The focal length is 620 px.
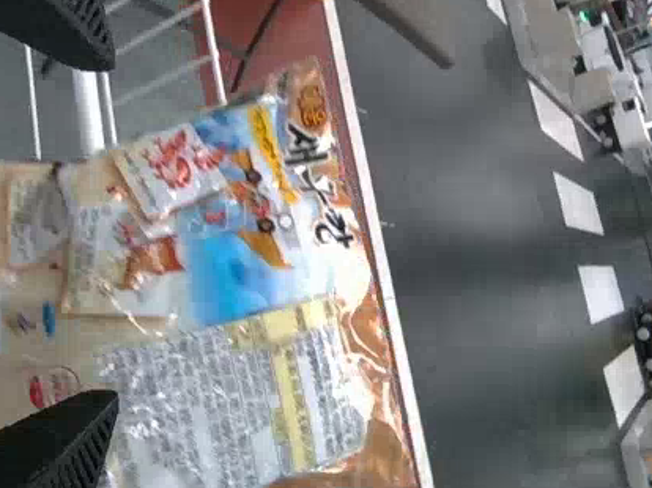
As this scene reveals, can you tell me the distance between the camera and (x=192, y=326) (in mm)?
212

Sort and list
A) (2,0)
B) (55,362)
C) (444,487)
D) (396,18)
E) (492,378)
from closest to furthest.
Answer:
(2,0) < (55,362) < (396,18) < (444,487) < (492,378)

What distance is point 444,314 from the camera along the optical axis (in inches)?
111.51

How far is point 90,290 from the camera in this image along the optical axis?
20.8cm

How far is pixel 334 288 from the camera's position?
23.4 cm

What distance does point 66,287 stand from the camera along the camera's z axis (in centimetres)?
20.9

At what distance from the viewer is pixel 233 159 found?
230mm

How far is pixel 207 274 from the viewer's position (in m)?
0.215

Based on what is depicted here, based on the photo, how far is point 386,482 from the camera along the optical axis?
24.1 cm

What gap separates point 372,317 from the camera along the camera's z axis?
0.244 meters

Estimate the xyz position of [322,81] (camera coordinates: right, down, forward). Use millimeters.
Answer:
(-1, -66, 250)

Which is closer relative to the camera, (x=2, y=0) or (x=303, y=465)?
(x=2, y=0)

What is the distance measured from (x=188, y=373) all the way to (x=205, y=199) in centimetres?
6.0

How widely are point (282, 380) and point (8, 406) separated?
3.44 inches

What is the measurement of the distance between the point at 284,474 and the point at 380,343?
0.060 metres

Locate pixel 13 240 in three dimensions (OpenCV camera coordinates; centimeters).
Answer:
(-10.6, -0.1, 21.6)

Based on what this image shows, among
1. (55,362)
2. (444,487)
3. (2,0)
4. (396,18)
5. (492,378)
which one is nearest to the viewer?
(2,0)

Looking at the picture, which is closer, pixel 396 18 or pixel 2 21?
pixel 2 21

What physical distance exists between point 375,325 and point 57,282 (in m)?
0.115

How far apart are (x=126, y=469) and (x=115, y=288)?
6.0 centimetres

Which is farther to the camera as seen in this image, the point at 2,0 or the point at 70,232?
the point at 70,232

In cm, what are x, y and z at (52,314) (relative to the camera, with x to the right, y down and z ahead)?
(-8.8, 2.3, 20.7)

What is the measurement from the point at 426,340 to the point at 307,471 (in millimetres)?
2483
